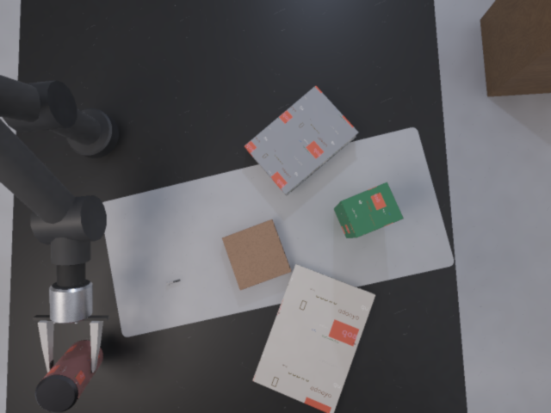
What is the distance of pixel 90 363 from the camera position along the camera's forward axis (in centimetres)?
63.6

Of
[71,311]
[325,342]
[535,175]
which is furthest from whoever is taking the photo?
[535,175]

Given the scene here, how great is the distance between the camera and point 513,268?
1.446 metres

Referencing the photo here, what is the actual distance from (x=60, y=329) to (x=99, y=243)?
19.4 cm

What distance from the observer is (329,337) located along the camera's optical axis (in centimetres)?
68.9

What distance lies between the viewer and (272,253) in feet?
2.313

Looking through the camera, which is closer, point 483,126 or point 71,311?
point 71,311

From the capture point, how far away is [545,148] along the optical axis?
58.24 inches

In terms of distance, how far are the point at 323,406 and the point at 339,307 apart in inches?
7.31

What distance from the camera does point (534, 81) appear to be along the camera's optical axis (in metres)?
1.372

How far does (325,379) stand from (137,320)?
392mm

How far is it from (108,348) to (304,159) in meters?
0.551

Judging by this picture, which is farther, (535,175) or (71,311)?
(535,175)

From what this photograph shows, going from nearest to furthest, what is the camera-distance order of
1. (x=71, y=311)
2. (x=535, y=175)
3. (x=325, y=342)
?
(x=71, y=311), (x=325, y=342), (x=535, y=175)

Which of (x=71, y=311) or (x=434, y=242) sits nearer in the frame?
(x=71, y=311)

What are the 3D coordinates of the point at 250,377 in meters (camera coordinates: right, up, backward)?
(-0.050, -0.335, -0.706)

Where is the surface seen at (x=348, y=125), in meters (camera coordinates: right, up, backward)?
(0.142, 0.159, -0.705)

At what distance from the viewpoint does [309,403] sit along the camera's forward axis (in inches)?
26.78

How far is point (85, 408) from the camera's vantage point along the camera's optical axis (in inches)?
28.59

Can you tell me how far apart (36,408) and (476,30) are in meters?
1.960

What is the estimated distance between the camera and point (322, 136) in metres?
0.707

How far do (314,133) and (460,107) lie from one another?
3.642 feet

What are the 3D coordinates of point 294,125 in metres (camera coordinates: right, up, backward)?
(0.037, 0.161, -0.714)
